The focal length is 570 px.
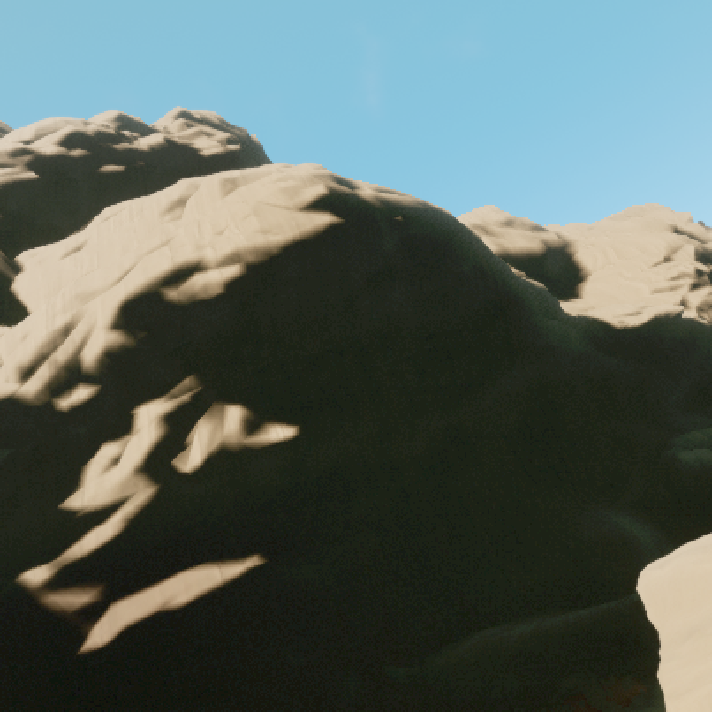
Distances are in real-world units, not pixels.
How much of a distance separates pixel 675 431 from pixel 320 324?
28.6 metres

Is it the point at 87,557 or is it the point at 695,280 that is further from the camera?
the point at 695,280

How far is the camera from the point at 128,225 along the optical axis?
132 ft

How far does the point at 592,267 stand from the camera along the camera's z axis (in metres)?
70.6

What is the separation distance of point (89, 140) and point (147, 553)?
42958 millimetres

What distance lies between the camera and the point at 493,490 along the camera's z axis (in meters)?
32.5

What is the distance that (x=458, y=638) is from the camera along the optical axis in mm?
25665

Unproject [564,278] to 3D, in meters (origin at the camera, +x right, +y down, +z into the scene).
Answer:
(27.18, -9.98, 72.09)

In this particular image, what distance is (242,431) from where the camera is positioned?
27.7 m

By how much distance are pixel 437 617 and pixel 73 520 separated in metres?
17.2

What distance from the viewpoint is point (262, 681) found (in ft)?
80.4

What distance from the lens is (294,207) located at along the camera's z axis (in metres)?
34.6

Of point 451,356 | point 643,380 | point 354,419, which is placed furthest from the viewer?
point 643,380

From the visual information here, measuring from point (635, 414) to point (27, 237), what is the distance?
4962 cm

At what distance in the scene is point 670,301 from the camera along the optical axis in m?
57.8

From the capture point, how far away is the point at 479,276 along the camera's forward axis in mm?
41061

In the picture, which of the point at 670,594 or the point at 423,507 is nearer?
the point at 670,594

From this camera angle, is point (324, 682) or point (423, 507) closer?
point (324, 682)

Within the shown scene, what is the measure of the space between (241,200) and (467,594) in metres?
26.0

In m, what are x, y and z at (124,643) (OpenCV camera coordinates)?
(-9.17, 11.54, 22.75)

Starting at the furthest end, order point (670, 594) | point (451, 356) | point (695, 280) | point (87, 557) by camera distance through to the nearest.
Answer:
point (695, 280), point (451, 356), point (87, 557), point (670, 594)

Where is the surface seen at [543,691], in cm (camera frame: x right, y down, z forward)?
(964, 1719, 2779)

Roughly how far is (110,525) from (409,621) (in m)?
14.4
